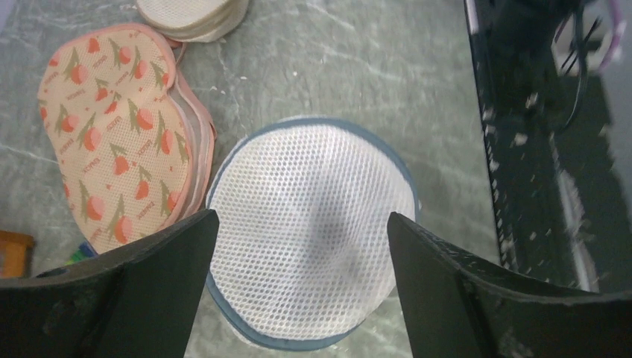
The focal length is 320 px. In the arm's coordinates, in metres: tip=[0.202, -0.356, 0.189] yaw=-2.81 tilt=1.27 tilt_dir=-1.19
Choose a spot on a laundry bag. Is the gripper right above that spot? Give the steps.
Laundry bag: pixel (128, 122)
Going straight down, the gripper lands at: (326, 249)
Offset right in the image ≈ -0.239 m
Offset up in the image ≈ 0.159 m
Image right, in the arm's axes = (cos(yaw), sin(yaw)) = (cos(-2.81), sin(-2.81)) = (-0.946, -0.326)
Image up, in the arm's axes = (-sin(yaw), cos(yaw)) = (0.326, -0.946)
Move = offset right · image right + offset up · image up = -0.239 · (-0.946, -0.326) + 0.159 · (0.326, -0.946) = (0.278, -0.072) m
Target = tip + move = (0.202, -0.356) + (0.278, -0.072) = (0.480, -0.428) m
Distance to move = √(0.278² + (-0.072)²) = 0.287 m
Lined up (within 0.02 m)? 0.287 ≥ 0.02, so no
